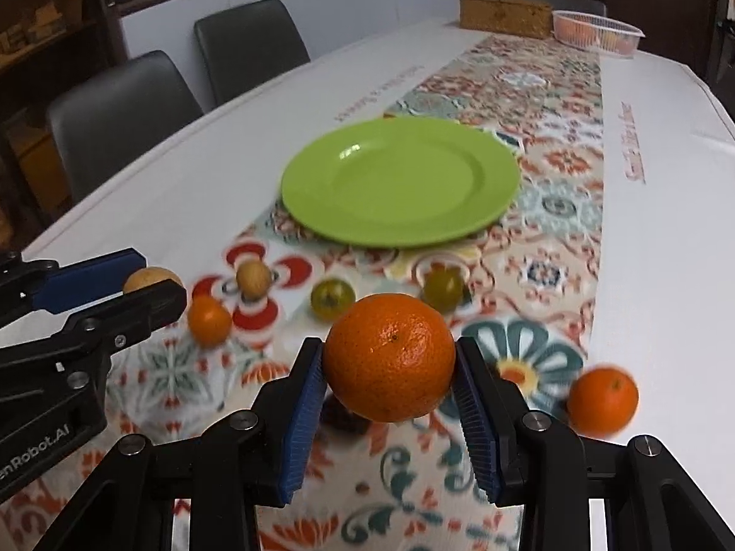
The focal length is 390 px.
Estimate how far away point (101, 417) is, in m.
0.071
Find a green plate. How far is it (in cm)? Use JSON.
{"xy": [381, 182], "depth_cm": 36.0}
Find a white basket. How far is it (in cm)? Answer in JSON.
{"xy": [588, 31], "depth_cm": 78.2}
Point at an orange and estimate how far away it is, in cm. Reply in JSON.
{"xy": [388, 353], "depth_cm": 10.6}
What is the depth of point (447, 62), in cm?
68.7
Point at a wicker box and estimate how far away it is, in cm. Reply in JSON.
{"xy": [497, 14], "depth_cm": 89.5}
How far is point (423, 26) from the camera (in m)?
1.009
